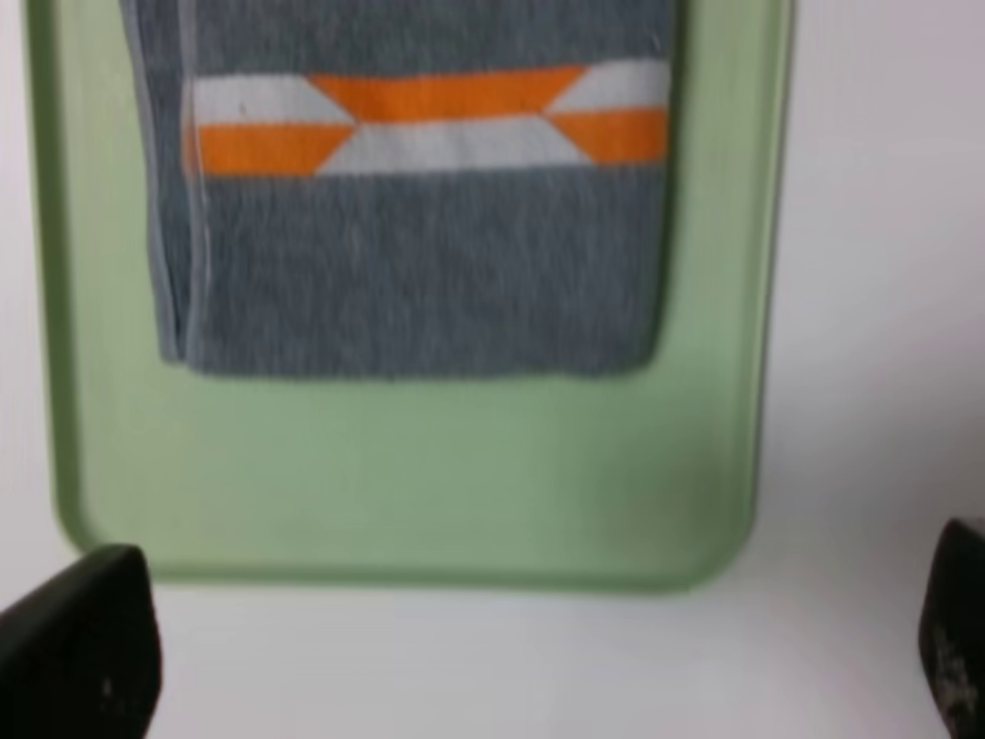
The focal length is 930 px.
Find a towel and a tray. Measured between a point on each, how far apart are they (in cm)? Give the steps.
Towel: at (422, 188), depth ≈ 31.9 cm
Tray: at (517, 484), depth ≈ 36.6 cm
Difference in the image plane ≈ 11.2 cm
Depth difference = 36.6 − 31.9 = 4.7 cm
Straight-line distance = √(difference in the image plane² + depth difference²) = √(11.2² + 4.7²) = 12.1 cm
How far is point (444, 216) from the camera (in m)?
0.321
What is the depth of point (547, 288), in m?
0.327
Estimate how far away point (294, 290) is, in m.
0.323
